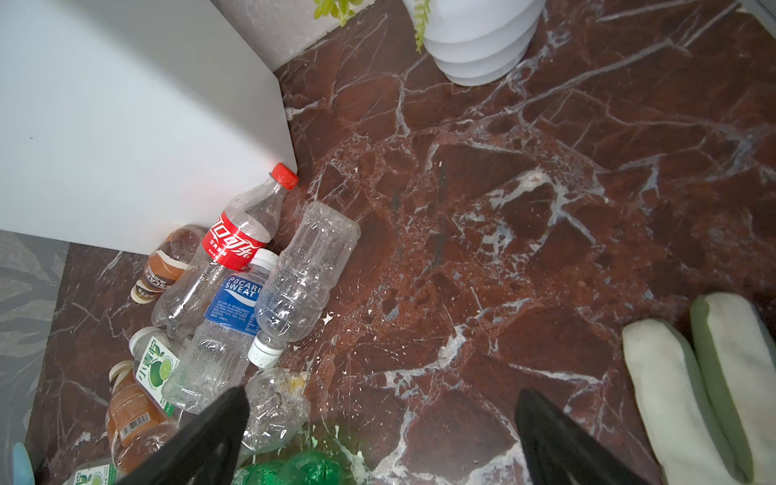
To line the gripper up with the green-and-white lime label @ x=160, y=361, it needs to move twenty-seven centimetres left.
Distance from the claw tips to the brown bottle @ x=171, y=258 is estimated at thirty-six centimetres.
